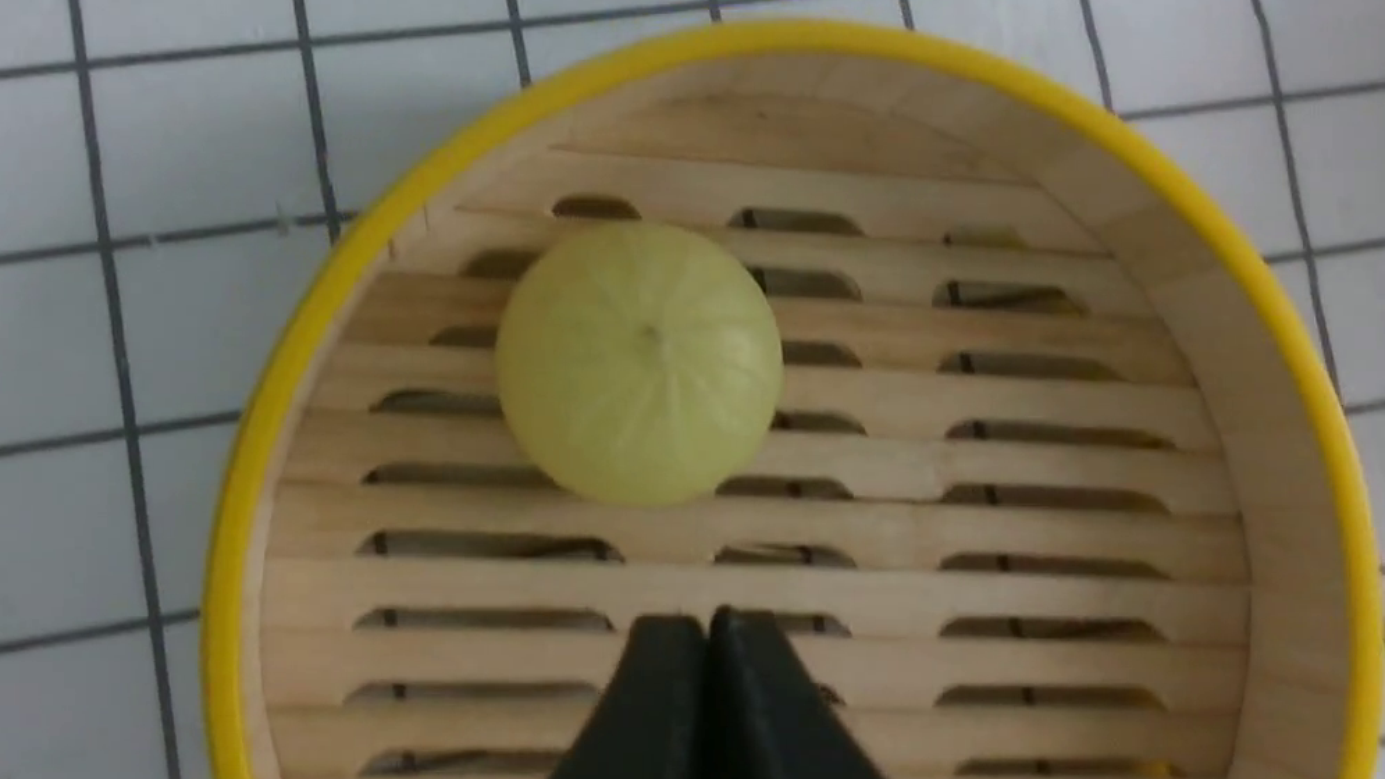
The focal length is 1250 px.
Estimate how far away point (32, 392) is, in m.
0.268
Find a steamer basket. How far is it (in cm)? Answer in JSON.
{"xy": [1040, 518], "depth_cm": 27.2}
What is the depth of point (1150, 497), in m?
0.278
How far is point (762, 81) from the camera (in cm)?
25.9
